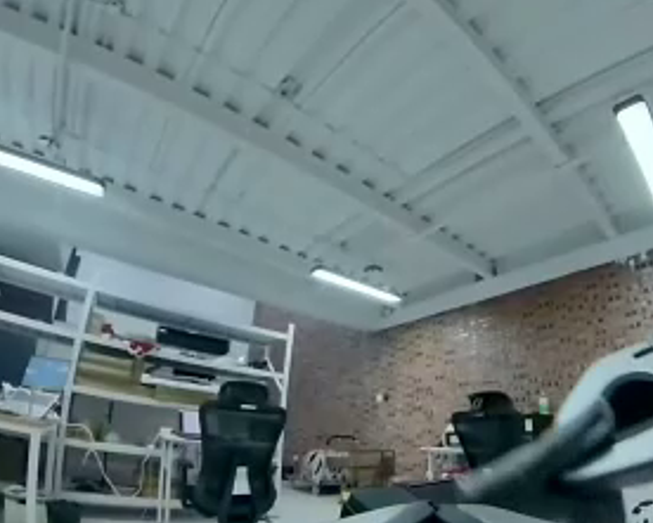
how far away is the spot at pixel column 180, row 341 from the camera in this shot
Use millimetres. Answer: Its depth is about 4043 millimetres.
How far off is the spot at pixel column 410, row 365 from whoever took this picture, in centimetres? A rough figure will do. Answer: It's about 452 centimetres away.
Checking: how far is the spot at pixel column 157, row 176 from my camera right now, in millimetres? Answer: The spot at pixel column 157, row 176 sits about 3399 millimetres away.
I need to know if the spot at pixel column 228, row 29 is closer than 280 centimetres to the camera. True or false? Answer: True.
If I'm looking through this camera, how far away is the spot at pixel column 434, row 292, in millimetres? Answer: Somewhere near 4762 millimetres.
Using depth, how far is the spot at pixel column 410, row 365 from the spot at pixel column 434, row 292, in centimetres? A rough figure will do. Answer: Straight line: 108 centimetres.
